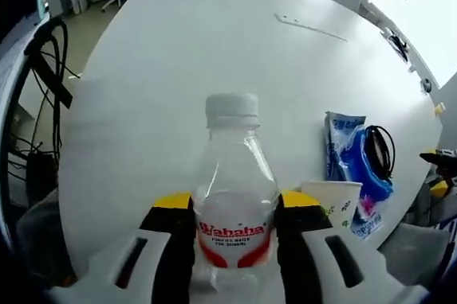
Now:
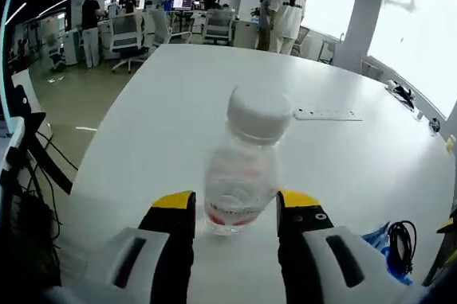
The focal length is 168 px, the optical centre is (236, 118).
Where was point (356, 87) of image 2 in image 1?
[347, 18]
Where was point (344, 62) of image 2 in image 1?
[342, 0]
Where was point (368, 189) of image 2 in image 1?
[346, 88]
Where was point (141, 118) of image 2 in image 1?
[142, 20]
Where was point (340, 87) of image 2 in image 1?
[330, 13]
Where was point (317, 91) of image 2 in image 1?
[305, 9]
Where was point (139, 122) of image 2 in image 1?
[140, 23]
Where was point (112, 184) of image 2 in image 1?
[117, 66]
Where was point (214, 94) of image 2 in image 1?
[207, 0]
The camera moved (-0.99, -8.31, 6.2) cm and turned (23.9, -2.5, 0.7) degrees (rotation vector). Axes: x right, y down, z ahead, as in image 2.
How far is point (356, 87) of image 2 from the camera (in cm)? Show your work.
Match in image 1: (347, 18)
Lens distortion: too large to triangulate
Estimated depth ≈ 73.5 cm
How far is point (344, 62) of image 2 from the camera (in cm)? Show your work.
Match in image 1: (342, 0)
Lens distortion: too large to triangulate
Estimated depth ≈ 139.1 cm
